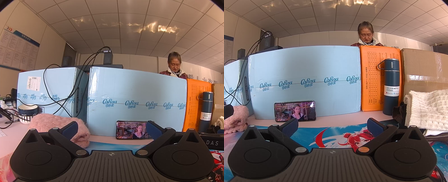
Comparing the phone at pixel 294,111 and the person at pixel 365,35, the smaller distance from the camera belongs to the phone.
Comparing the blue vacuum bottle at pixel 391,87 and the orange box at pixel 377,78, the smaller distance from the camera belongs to the blue vacuum bottle.
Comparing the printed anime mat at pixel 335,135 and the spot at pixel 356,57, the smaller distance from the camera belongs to the printed anime mat at pixel 335,135.
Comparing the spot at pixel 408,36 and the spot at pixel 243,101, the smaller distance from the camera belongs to the spot at pixel 243,101.
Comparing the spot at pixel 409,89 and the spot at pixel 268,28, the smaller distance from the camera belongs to the spot at pixel 409,89.
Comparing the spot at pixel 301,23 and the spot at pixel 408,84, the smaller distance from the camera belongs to the spot at pixel 408,84.
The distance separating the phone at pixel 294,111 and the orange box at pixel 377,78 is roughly 360 millimetres.
